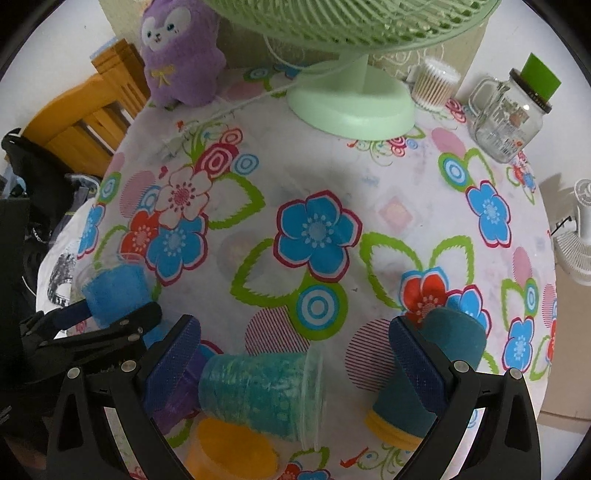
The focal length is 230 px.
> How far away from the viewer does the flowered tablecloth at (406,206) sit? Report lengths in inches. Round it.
about 8 in
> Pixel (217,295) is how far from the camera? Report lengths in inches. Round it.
about 7 in
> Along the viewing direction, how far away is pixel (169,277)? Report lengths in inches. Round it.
about 8 in
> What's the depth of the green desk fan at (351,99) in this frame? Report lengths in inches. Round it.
about 9 in
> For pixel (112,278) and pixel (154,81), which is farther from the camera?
pixel (154,81)
